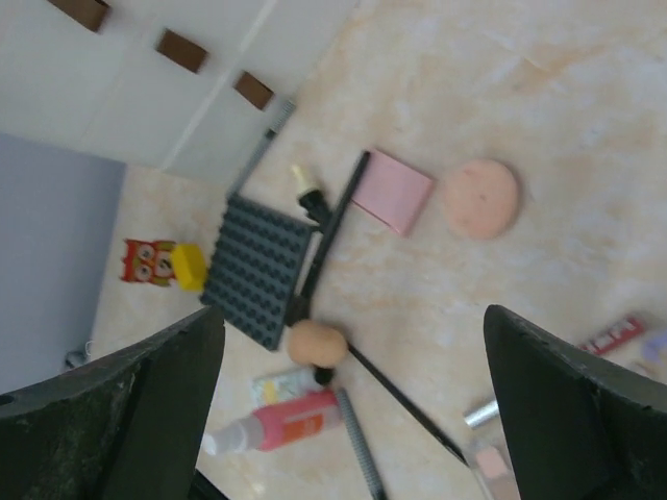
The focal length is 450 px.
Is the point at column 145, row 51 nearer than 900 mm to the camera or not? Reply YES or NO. YES
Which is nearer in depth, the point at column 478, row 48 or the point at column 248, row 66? the point at column 478, row 48
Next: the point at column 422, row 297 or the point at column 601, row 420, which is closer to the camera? the point at column 601, row 420
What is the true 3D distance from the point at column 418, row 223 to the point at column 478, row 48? 143 mm
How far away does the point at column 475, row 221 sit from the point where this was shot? 320 mm
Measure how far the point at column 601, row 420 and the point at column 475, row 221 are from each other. 257 mm
